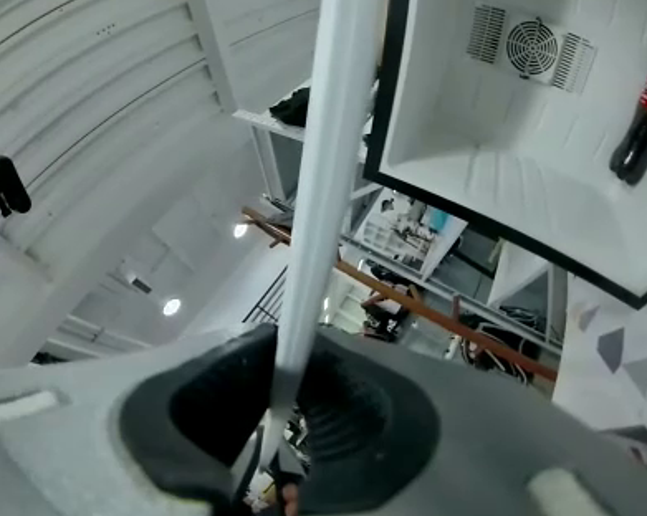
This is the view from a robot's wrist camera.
Which one's nearer, the shelf located at (278,124) or point (359,225)? Reply in plain English. Answer "NOT_FOUND" if you can't see it.
Comparing the shelf located at (278,124) with point (359,225), the nearer to the camera is the shelf located at (278,124).
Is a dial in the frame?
No
Which is closer to the camera if you compare point (406,270) and point (480,114)? Reply in plain English.
Of point (406,270) and point (480,114), the camera is closer to point (480,114).
Say the depth of point (105,252). Reply in plain English.
The distance between the lens and point (105,252) is 144.5 centimetres.
